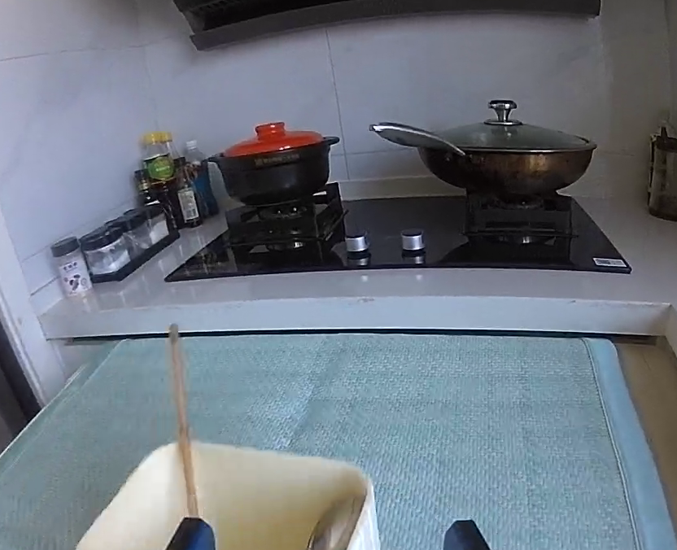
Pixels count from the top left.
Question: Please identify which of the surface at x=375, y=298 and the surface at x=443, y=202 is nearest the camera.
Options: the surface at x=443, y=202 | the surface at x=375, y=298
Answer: the surface at x=375, y=298

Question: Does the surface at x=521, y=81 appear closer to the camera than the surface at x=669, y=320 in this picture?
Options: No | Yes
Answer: No

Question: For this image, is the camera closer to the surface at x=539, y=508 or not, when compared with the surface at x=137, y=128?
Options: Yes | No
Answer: Yes

